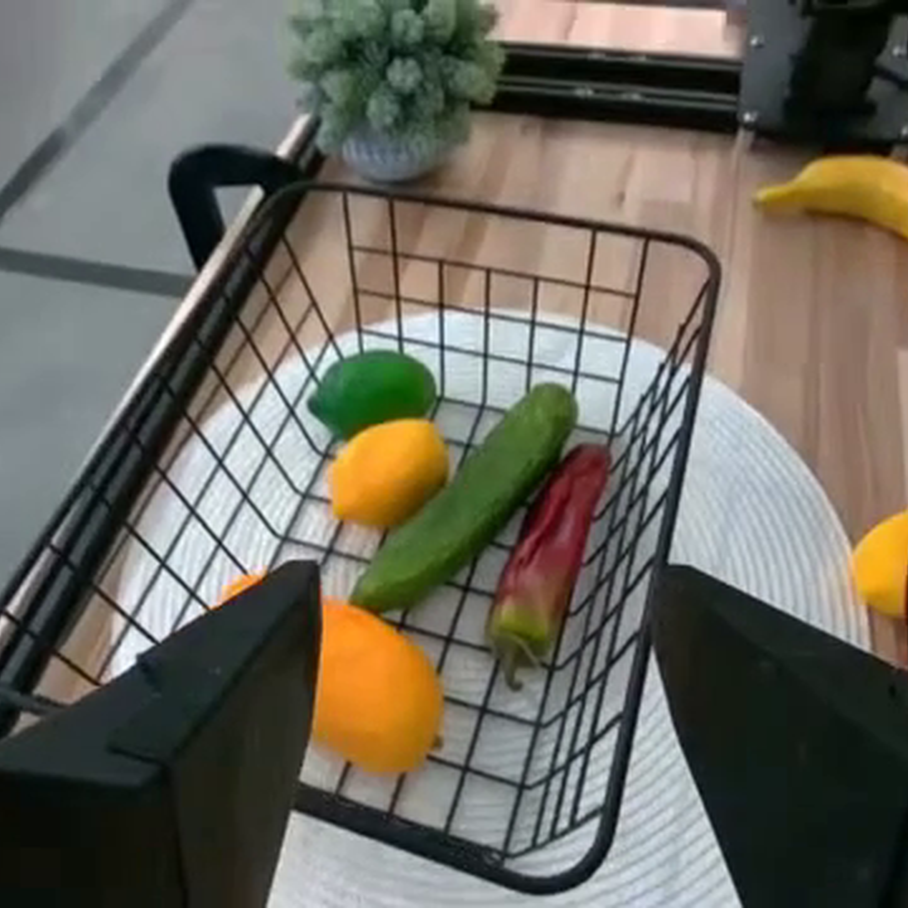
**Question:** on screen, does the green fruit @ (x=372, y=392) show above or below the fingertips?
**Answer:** above

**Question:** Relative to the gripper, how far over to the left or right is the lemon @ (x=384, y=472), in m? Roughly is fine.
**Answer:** left: 0.03 m

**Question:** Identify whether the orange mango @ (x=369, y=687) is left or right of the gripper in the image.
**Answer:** left

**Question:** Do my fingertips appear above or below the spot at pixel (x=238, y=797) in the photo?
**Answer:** above

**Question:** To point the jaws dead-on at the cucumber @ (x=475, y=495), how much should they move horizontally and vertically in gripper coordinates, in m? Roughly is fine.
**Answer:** right: 0.01 m; down: 0.10 m

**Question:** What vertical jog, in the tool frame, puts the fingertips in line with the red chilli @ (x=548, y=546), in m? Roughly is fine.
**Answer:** down: 0.11 m

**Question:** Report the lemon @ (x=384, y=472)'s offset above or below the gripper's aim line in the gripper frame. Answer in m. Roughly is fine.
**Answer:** down: 0.09 m

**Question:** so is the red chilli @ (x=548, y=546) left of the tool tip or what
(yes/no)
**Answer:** no

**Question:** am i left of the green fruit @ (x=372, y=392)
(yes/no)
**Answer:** no

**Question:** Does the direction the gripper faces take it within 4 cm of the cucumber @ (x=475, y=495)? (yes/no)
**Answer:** no

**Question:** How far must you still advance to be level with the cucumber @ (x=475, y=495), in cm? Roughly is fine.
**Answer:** around 28 cm

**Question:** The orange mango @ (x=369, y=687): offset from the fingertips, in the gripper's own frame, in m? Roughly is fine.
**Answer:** left: 0.04 m; down: 0.15 m; forward: 0.19 m

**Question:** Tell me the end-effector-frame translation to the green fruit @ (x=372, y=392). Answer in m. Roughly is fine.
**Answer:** left: 0.04 m; down: 0.06 m; forward: 0.33 m

